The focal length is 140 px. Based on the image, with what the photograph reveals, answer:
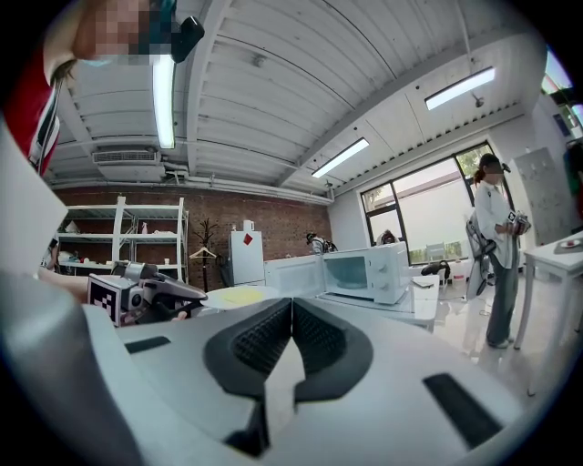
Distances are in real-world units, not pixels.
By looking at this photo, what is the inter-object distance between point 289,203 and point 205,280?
248.2 cm

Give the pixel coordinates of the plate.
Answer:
(232, 295)

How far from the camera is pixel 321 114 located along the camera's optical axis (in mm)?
1484

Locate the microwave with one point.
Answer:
(364,271)

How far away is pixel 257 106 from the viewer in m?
1.29

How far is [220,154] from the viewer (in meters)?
2.01

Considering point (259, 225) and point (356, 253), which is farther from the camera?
point (259, 225)

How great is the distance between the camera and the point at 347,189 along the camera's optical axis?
3418 mm

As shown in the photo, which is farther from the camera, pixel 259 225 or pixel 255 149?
pixel 259 225

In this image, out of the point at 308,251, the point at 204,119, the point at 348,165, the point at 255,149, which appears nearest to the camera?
the point at 204,119

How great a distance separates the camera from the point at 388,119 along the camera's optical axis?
4.794 feet

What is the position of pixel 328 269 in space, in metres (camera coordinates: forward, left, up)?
(0.786, -0.219, -0.237)

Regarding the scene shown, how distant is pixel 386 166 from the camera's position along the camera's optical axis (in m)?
2.52

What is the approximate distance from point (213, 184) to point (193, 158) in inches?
22.46

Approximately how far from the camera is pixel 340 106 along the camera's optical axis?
4.478 ft

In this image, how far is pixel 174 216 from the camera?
6.077ft

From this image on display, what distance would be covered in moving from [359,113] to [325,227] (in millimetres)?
2959

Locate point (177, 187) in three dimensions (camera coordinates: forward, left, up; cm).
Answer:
(208.8, 215.8, 79.8)

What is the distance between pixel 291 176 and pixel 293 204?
0.94 meters
